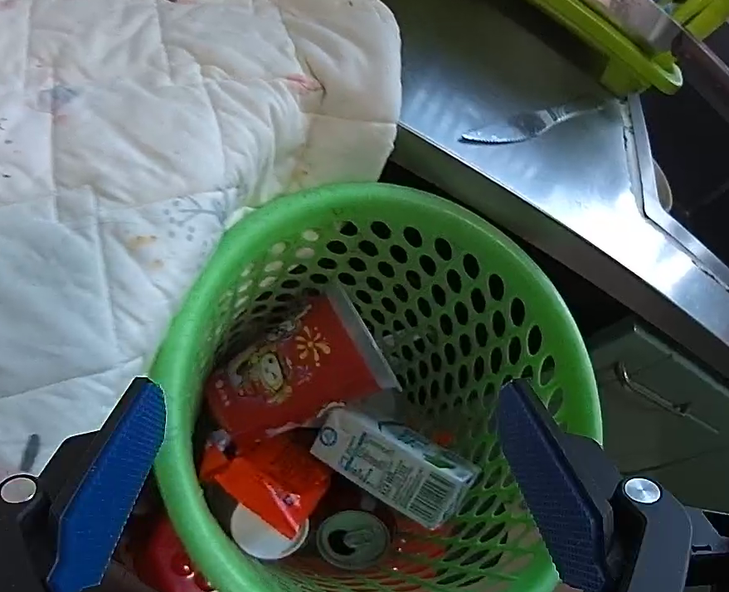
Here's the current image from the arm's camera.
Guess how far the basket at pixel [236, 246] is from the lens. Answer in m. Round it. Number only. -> 0.25
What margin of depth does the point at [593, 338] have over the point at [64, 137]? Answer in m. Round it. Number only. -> 0.25
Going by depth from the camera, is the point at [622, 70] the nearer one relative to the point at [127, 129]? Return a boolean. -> false
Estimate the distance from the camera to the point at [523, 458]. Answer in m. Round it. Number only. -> 0.10
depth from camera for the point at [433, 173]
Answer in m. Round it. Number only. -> 0.32
